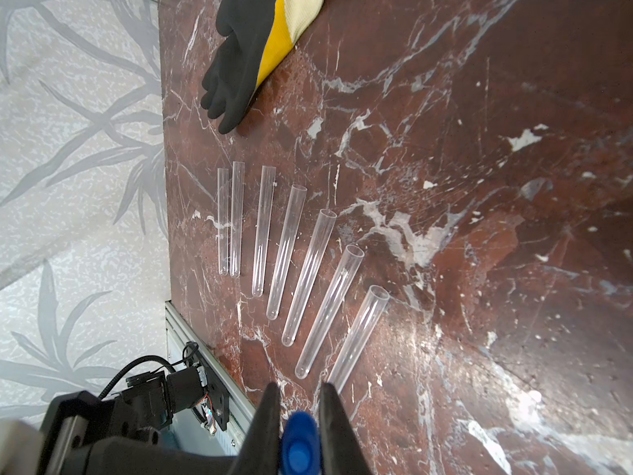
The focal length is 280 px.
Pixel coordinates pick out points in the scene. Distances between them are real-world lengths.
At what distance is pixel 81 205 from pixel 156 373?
0.411 meters

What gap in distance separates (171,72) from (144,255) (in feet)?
1.374

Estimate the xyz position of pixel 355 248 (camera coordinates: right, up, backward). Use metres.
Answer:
(0.030, -0.008, -0.225)

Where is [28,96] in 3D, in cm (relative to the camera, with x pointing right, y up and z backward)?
(-58.5, 26.6, -51.5)

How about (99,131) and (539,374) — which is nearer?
(539,374)

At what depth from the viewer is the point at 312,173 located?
0.259 meters

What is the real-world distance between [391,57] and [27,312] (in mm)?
819

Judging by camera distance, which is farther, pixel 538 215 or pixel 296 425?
pixel 538 215

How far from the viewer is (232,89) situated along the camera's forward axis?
0.310 meters

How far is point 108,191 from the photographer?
24.57 inches

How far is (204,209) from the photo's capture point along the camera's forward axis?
47.0cm

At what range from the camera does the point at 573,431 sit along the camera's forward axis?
139 millimetres

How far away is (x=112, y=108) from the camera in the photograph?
0.607m

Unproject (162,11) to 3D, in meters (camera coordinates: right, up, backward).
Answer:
(-0.330, 0.449, -0.564)

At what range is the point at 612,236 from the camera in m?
0.126

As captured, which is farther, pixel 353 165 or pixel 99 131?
pixel 99 131

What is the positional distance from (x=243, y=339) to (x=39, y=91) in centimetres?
63.6

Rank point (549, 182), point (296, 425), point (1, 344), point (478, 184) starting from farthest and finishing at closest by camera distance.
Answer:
point (1, 344) > point (478, 184) > point (549, 182) > point (296, 425)

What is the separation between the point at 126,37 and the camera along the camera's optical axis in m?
0.605

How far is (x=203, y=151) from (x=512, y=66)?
0.423m

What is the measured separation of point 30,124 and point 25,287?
0.319 m

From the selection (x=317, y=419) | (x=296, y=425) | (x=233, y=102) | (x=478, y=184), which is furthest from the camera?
(x=233, y=102)

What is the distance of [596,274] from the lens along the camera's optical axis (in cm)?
13.0
